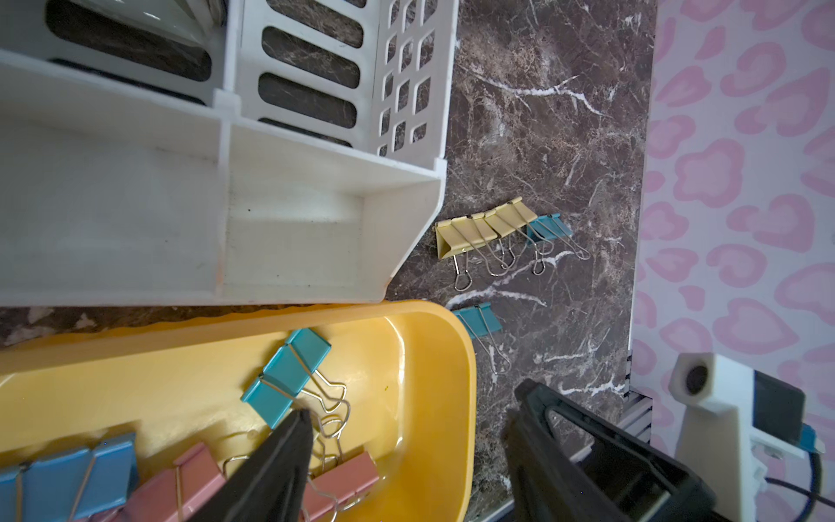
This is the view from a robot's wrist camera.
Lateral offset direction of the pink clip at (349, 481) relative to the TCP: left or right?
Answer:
Left
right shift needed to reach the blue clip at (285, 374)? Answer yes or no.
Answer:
No
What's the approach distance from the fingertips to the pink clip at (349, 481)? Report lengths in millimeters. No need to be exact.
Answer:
50 mm
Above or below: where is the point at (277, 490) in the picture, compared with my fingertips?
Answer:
Below
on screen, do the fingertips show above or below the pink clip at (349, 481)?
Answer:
Above
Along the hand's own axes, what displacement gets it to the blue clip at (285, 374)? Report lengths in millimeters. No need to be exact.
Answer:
Left: 71 mm; down: 45 mm; forward: 63 mm
